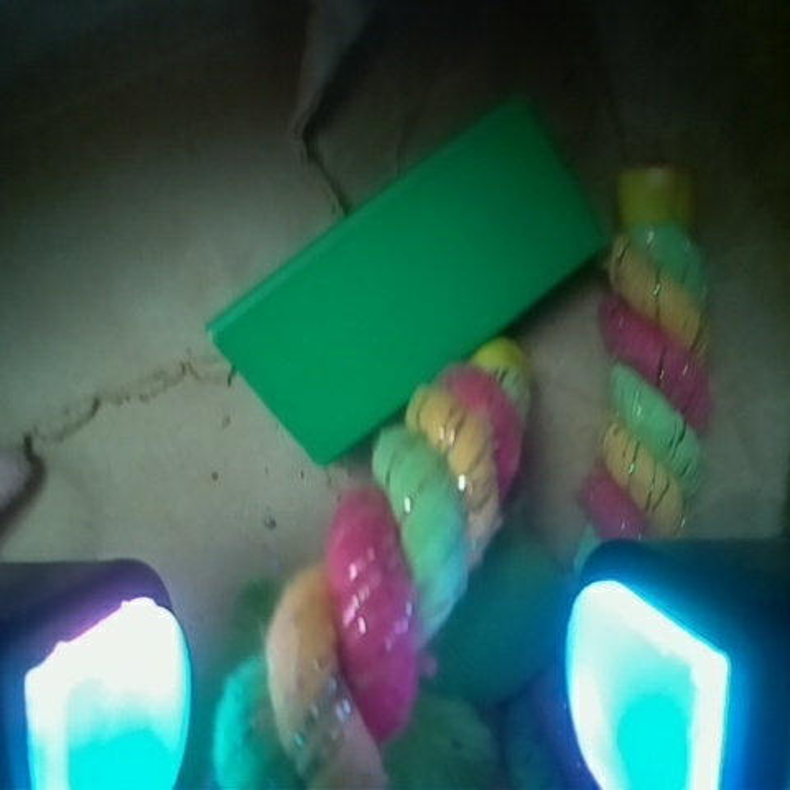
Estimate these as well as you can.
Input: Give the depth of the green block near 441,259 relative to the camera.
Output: Roughly 9 cm
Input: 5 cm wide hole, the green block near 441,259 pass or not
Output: Yep
